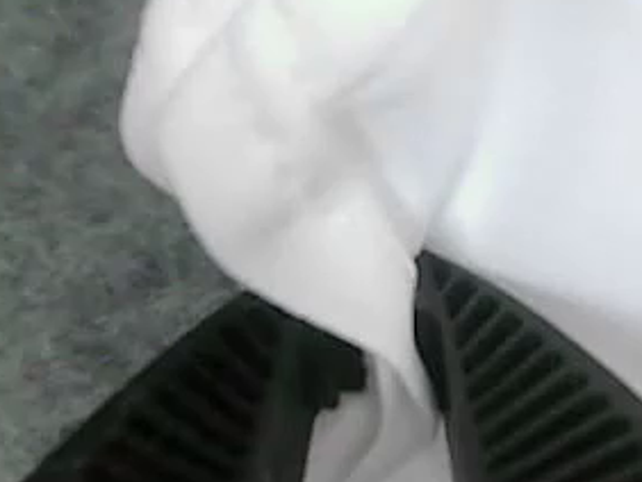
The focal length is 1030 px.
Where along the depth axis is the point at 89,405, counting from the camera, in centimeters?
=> 13.2
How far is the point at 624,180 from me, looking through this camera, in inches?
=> 4.3
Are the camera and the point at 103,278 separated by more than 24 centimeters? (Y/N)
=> N.
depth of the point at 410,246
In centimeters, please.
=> 11.5
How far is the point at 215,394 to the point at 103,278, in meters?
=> 0.024
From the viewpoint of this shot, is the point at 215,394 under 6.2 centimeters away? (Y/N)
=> N.
